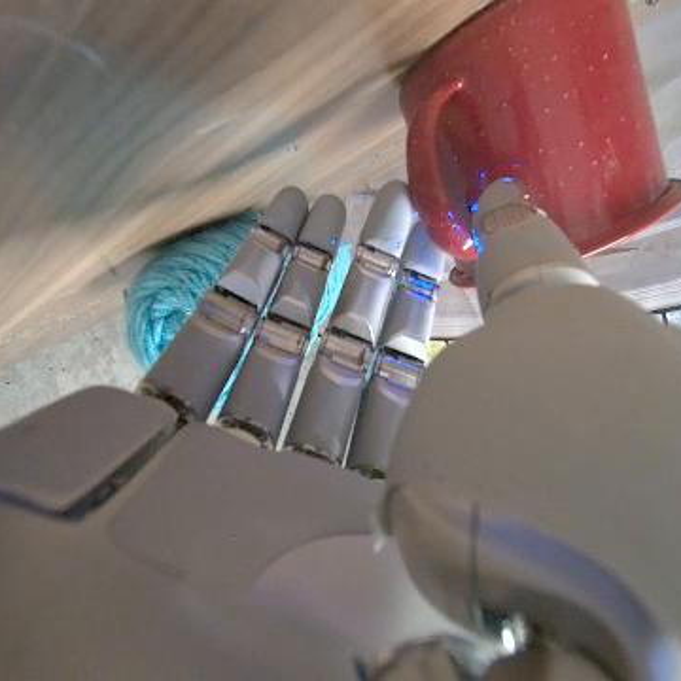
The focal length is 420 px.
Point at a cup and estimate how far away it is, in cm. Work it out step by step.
Position in the image: (553, 114)
Opposite edges: (409, 167), (647, 95)
Apparent size = sqrt((647 - 409)**2 + (167 - 95)**2) = 249 px
Real size ~ 8.2 cm
Distance from the camera = focal length * real size / apparent size = 420 * 8.2 / 249 = 13.8 cm
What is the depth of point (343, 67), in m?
0.119
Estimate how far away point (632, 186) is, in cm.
13.6
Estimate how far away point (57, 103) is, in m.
0.069
